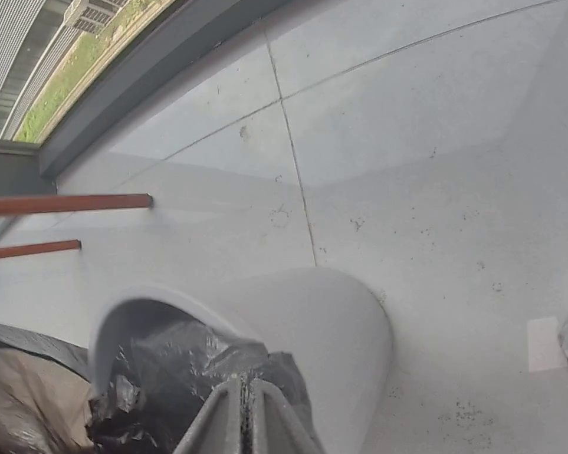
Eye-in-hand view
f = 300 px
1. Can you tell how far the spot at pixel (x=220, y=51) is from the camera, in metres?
0.417 metres
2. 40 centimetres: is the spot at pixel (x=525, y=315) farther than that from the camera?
no
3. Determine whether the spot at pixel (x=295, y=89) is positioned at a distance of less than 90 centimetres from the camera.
yes
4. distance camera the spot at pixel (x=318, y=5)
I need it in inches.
13.3 inches
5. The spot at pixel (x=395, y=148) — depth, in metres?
0.312 metres
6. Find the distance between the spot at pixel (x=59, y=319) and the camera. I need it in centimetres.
75.7 centimetres
